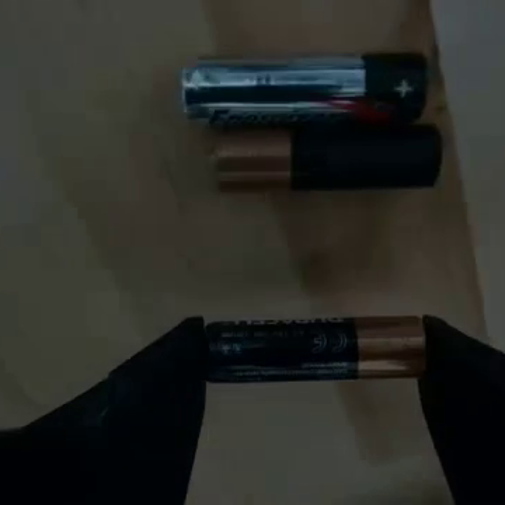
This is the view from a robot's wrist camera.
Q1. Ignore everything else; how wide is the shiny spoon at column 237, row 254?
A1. No shiny spoon in this image.

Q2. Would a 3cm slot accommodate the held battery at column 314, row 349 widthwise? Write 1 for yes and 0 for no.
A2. 1

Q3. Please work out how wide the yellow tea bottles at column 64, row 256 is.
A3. Not visible.

